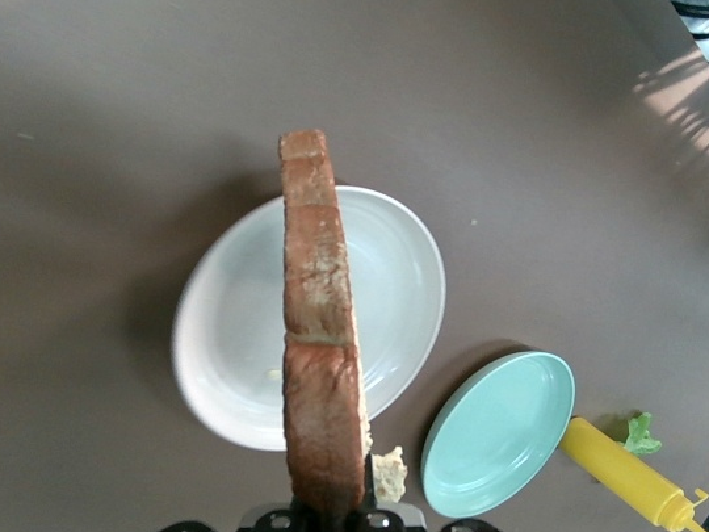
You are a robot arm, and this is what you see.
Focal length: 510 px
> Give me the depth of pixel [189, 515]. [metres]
0.380 metres
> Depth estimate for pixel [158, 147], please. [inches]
11.2 inches
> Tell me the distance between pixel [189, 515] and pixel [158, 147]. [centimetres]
27.3 centimetres
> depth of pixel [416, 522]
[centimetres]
12.7 centimetres
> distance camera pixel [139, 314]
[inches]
12.2 inches
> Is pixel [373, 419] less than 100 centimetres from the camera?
yes
